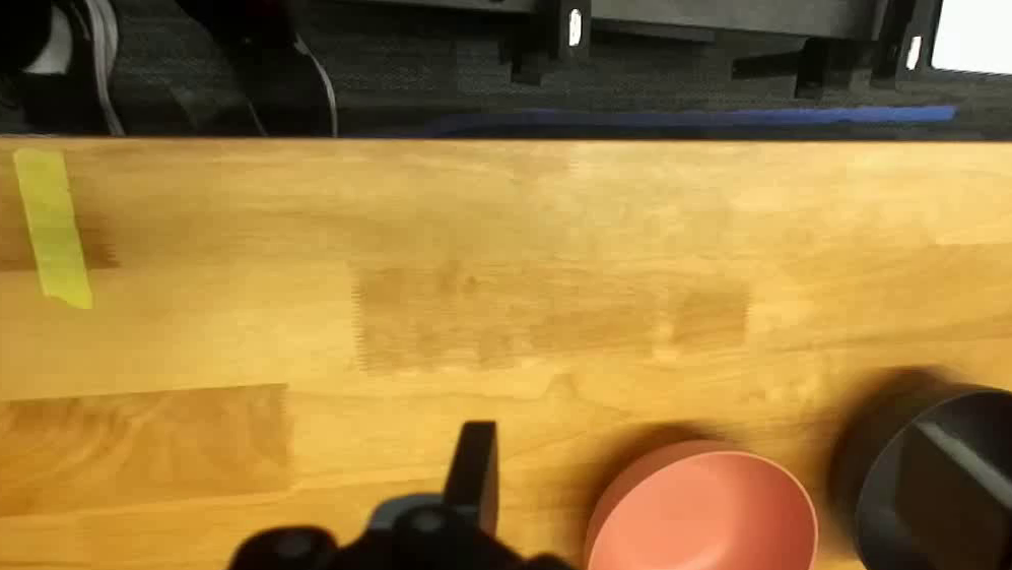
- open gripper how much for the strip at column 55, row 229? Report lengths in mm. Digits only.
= 26
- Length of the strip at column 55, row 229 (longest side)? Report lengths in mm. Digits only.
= 87
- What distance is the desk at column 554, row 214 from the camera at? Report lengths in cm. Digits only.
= 48.0
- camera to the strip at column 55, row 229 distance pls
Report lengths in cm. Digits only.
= 42.1
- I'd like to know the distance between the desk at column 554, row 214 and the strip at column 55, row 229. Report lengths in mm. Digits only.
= 289
